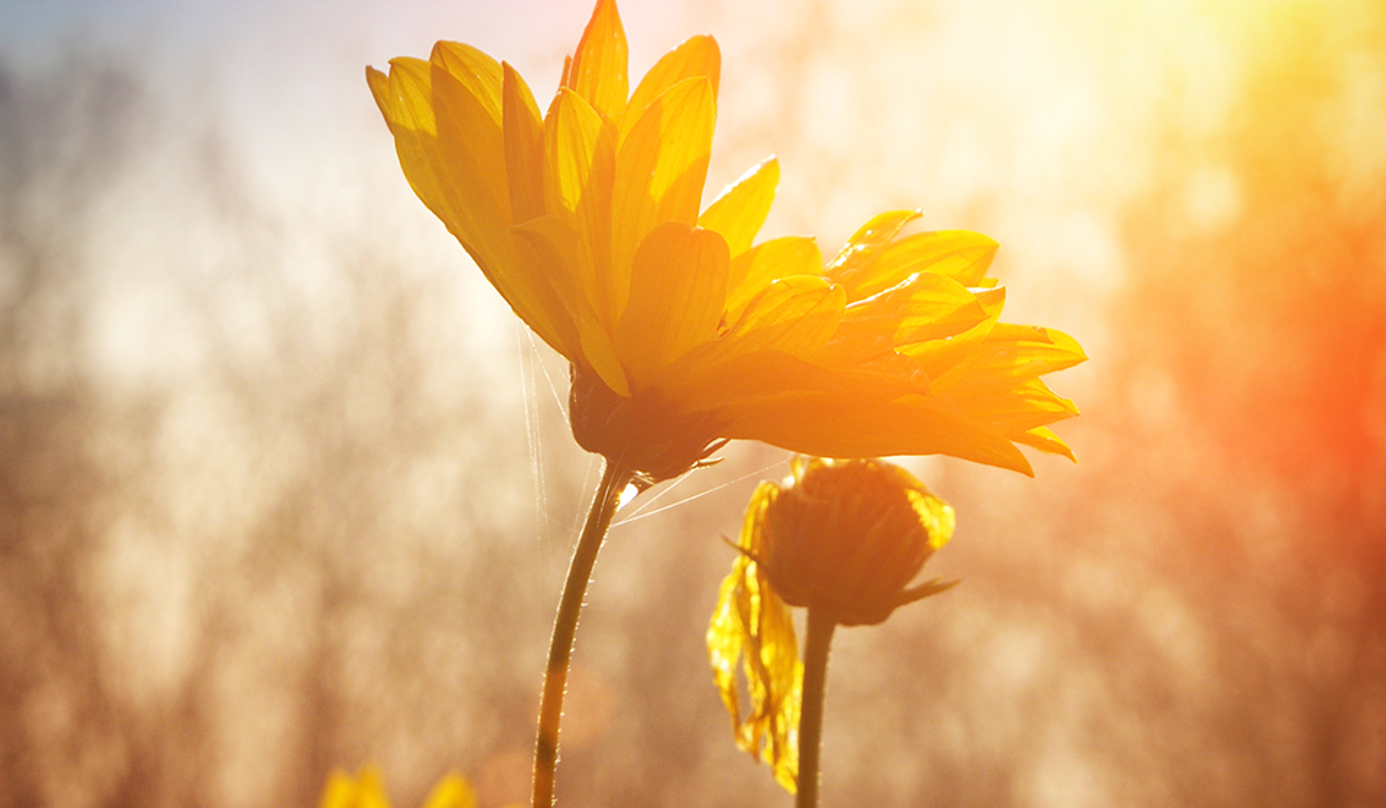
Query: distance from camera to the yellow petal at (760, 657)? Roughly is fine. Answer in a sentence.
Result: Relative to the camera, the yellow petal at (760, 657) sits at a depth of 0.14 m.
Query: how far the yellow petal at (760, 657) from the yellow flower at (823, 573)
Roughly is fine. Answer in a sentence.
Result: The distance from the yellow petal at (760, 657) to the yellow flower at (823, 573) is 0.02 m.
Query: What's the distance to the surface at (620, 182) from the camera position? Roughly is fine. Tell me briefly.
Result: The camera depth at the surface at (620, 182) is 0.10 m.
